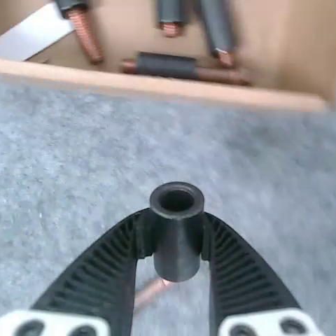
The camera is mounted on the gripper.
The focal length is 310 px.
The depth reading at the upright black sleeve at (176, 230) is 106 mm.
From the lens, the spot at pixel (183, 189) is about 112 mm away.
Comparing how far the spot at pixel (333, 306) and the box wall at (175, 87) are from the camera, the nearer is the box wall at (175, 87).
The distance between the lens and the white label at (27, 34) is 188 mm.
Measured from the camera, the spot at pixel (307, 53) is 157 mm away.
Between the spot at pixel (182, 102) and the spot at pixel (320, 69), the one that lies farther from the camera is the spot at pixel (182, 102).
